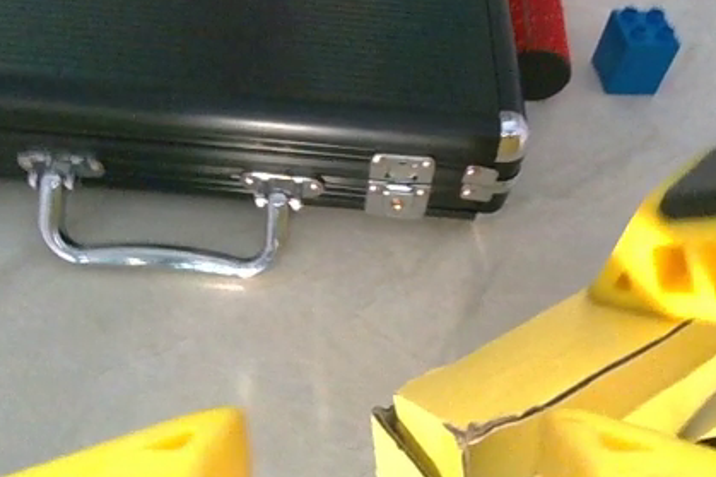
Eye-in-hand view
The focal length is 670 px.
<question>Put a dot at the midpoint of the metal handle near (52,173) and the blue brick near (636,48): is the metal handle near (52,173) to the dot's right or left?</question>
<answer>left</answer>
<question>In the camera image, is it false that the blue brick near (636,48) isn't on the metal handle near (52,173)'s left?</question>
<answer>no</answer>
